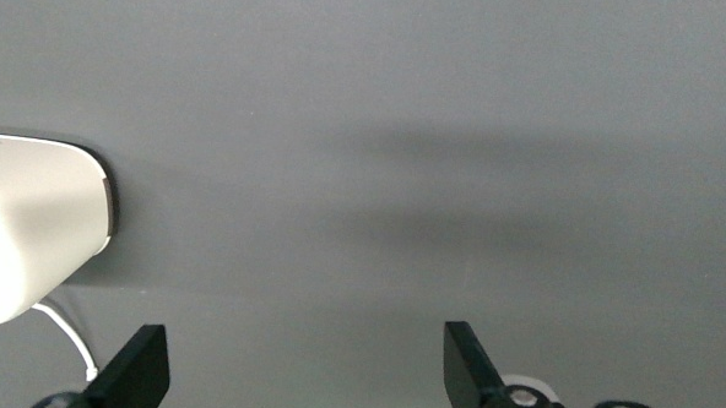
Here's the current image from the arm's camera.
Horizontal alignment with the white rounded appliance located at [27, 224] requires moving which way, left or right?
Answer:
Left
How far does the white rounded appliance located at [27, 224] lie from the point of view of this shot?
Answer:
39.0 centimetres
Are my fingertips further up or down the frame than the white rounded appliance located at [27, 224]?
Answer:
Down
